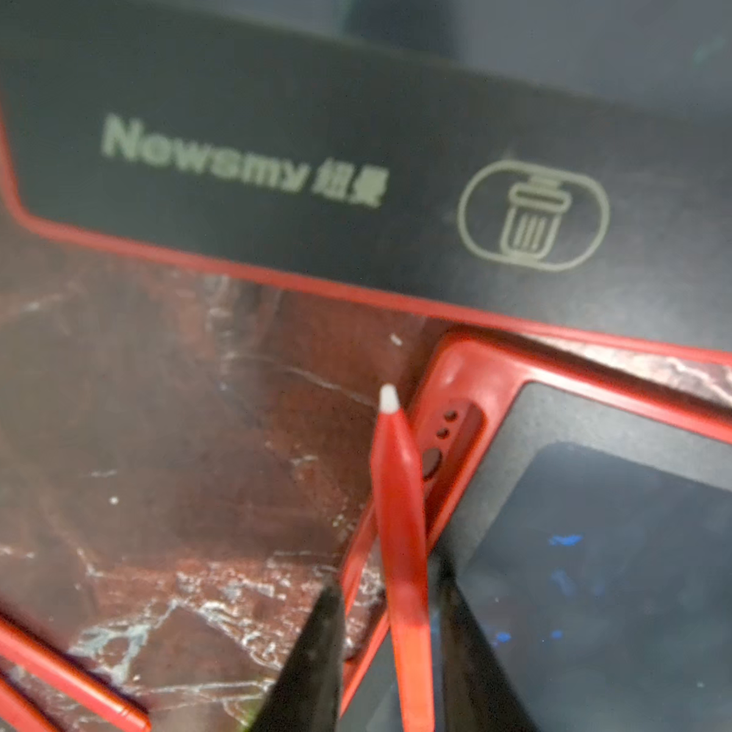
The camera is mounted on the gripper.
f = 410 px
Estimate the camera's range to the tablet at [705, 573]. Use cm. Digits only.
9.2

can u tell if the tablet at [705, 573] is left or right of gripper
right

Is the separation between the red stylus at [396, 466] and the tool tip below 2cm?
no

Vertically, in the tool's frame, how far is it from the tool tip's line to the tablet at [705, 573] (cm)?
up: 0.7

